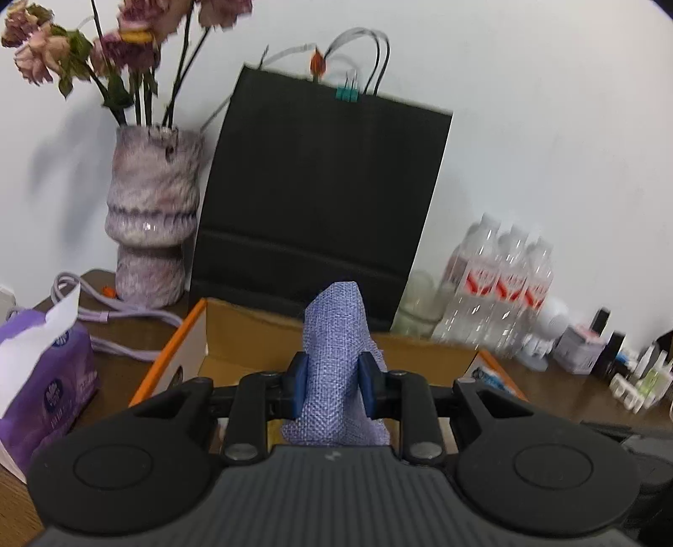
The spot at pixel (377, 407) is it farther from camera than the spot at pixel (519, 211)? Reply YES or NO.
NO
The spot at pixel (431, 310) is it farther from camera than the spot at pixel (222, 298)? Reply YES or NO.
YES
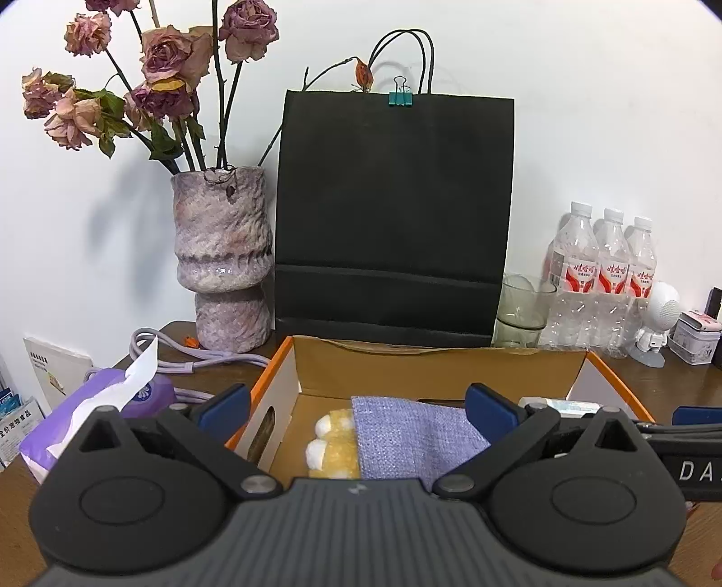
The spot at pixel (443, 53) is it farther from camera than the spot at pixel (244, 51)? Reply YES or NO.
YES
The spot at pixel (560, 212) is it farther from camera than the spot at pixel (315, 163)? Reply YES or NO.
YES
